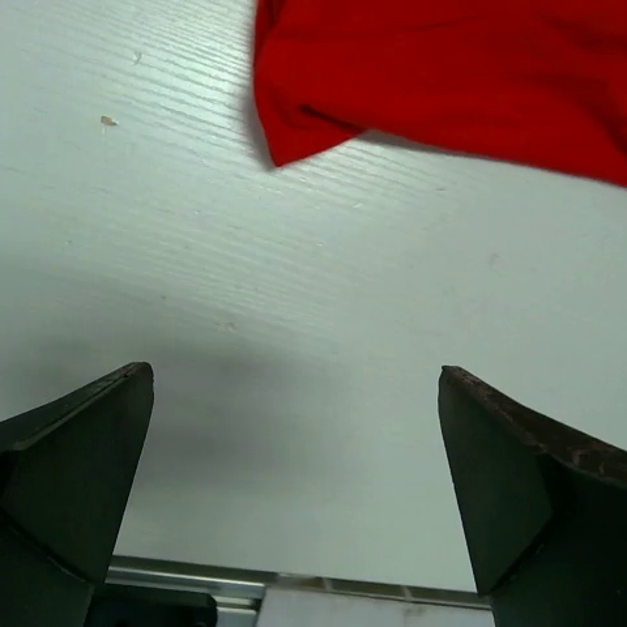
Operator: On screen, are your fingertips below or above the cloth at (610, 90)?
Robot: below
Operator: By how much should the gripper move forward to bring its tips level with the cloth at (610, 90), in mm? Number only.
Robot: 175
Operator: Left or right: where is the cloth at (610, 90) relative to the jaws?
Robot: right
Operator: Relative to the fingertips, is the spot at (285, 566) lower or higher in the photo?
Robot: lower
